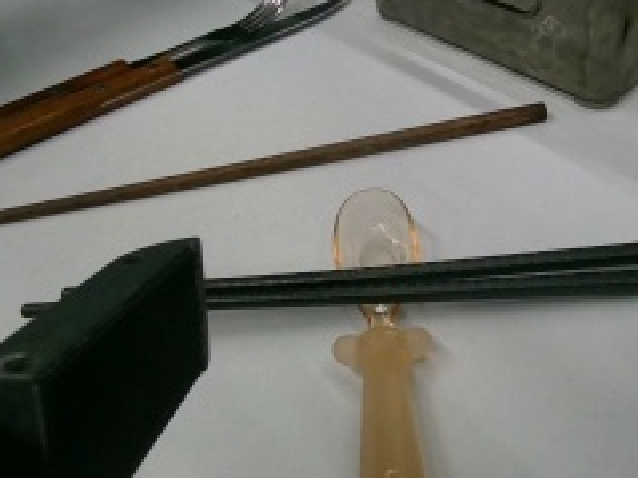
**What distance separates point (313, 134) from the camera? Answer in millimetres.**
249

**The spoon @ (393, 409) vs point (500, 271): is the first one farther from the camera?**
no

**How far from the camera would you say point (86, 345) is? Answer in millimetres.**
69

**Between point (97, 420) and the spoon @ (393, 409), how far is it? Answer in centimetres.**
8.9

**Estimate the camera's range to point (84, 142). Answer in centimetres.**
28.5

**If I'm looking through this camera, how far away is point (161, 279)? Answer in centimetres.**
8.4

